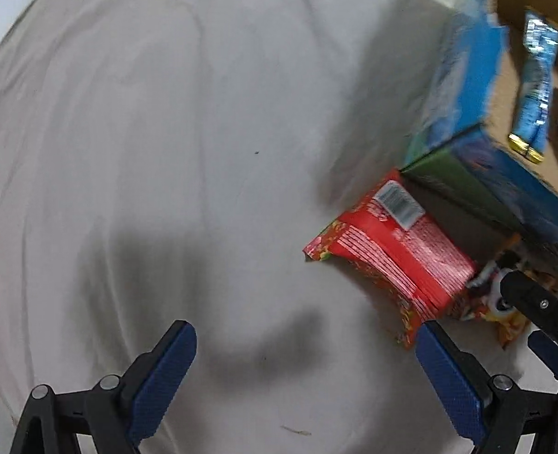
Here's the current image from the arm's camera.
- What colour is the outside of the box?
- Mostly blue
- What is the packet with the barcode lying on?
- A pale cloth
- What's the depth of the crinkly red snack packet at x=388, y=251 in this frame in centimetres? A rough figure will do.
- The depth is 15cm.
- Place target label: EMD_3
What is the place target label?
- The place target label is EMD_3.
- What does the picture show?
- Shiny wrapped packets lie on a pale, wrinkled cloth beside an open box with a wrapped item inside, with dark gripper fingers at the bottom edge.
